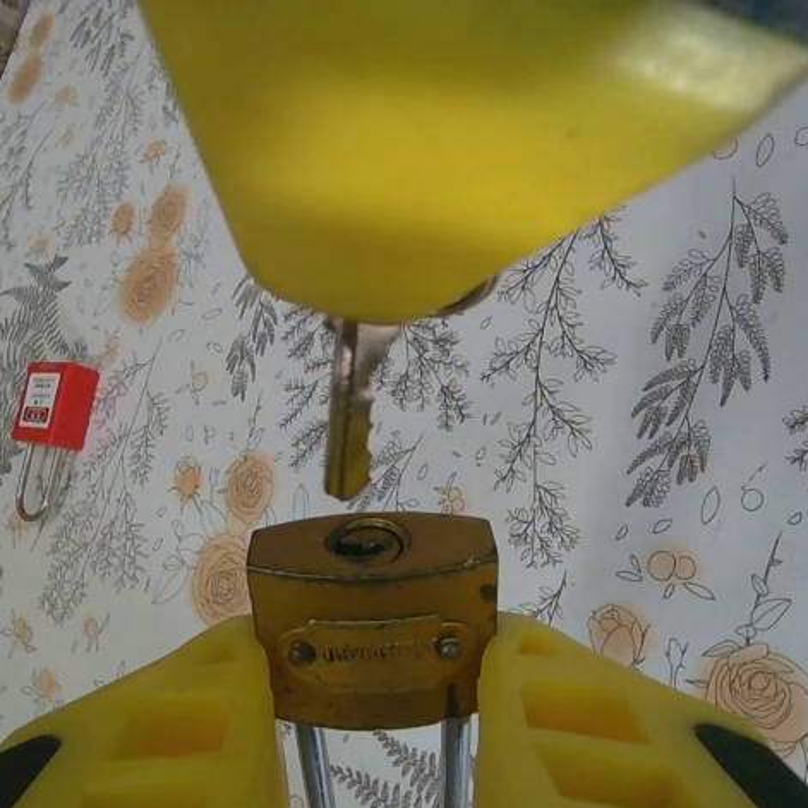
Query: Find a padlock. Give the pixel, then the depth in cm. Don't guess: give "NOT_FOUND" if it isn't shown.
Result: (373, 620), 7.7 cm
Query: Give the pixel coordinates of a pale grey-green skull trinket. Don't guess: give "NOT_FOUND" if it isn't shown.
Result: NOT_FOUND
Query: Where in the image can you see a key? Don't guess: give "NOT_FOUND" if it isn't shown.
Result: (350, 412)
